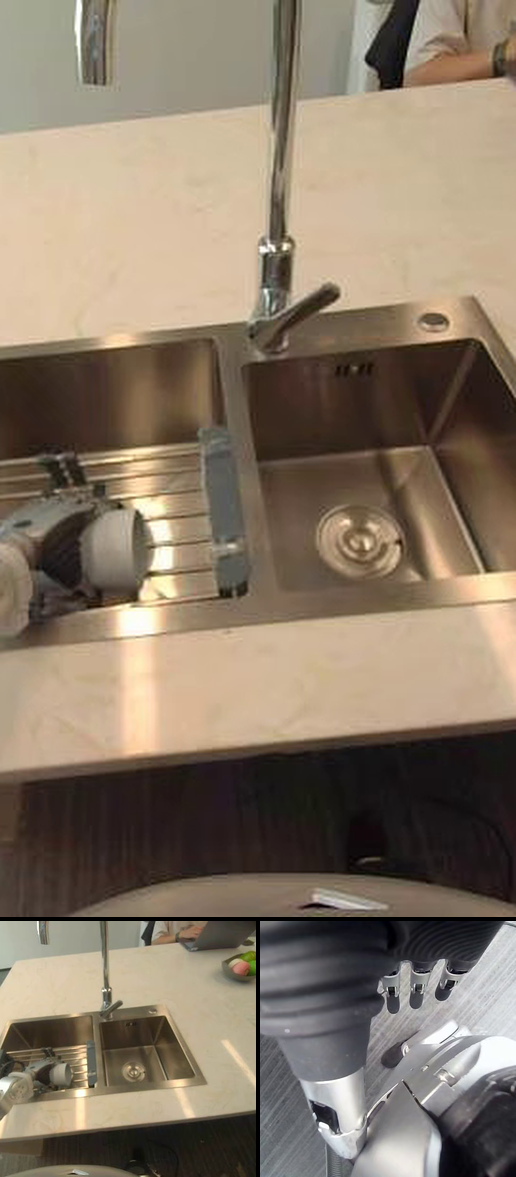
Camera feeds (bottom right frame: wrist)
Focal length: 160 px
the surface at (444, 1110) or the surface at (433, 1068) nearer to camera the surface at (444, 1110)
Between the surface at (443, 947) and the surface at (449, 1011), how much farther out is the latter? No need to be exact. 54 centimetres
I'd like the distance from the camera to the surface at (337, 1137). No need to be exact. 7 centimetres
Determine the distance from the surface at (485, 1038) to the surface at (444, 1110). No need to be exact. 7 centimetres
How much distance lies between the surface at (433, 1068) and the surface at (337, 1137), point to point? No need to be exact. 10 centimetres
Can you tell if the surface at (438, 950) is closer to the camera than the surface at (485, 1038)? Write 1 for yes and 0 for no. 1
